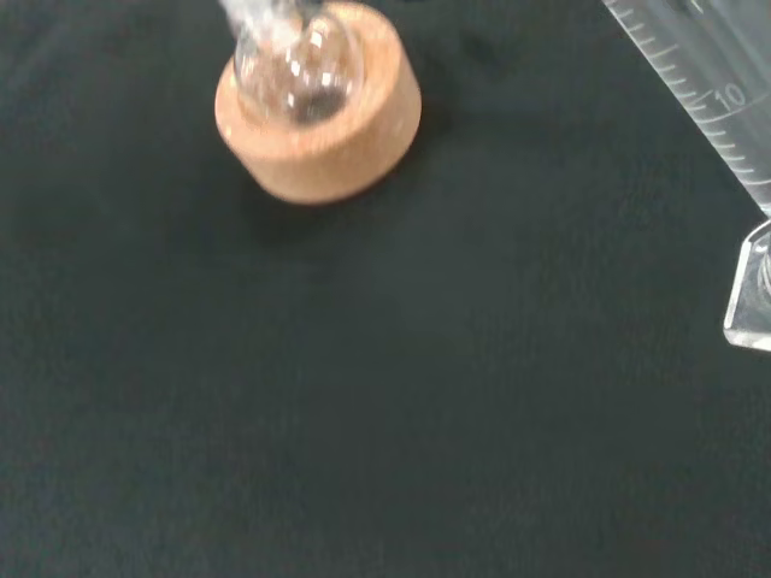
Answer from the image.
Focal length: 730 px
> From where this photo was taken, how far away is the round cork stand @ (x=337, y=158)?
I'd estimate 27.7 centimetres.
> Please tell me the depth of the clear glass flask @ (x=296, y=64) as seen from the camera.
About 27.0 centimetres from the camera.
